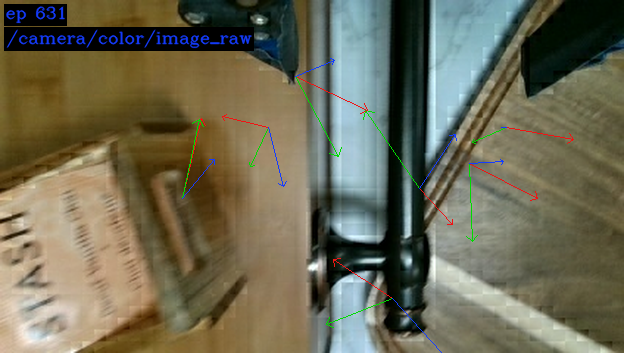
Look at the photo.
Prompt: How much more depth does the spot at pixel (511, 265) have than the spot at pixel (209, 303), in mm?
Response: Roughly 137 mm.

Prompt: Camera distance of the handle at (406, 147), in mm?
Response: Around 242 mm.

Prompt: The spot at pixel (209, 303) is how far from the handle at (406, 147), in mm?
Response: Estimated: 129 mm.

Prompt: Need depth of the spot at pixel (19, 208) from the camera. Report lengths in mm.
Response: Approximately 169 mm.

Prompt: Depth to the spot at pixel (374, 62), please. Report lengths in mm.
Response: I'd say 316 mm.

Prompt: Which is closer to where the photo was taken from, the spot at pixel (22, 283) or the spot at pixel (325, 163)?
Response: The spot at pixel (22, 283), I think.

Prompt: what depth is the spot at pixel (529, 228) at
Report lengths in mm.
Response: About 304 mm.

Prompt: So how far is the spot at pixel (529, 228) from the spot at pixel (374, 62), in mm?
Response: Around 153 mm.

